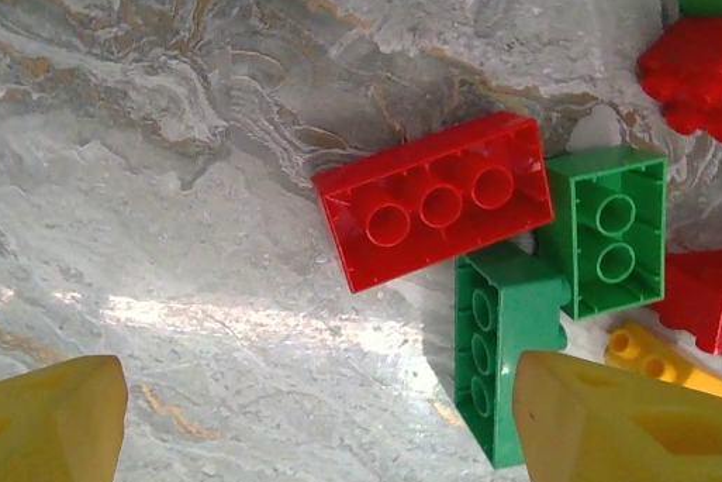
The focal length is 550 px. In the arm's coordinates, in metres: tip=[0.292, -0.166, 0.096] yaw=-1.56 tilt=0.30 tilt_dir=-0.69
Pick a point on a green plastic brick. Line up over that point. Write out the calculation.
Green plastic brick: at (510, 295)
Going straight down, the gripper lands at: (265, 233)
Offset right in the image ≈ 0.066 m
Offset up in the image ≈ -0.013 m
Image right, in the arm's axes = (cos(yaw), sin(yaw)) = (cos(-1.56), sin(-1.56)) = (0.011, -1.000)
Image up, in the arm's axes = (-sin(yaw), cos(yaw)) = (1.000, 0.011)
Move = offset right × image right + offset up × image up = 0.066 × (0.011, -1.000) + (-0.013) × (1.000, 0.011) = (-0.012, -0.066) m
Target = tip + move = (0.292, -0.166) + (-0.012, -0.066) = (0.280, -0.232) m
Distance to move = √((-0.012)² + (-0.066)²) = 0.067 m
Lined up already (within 0.02 m)? 0.067 ≥ 0.02, so no
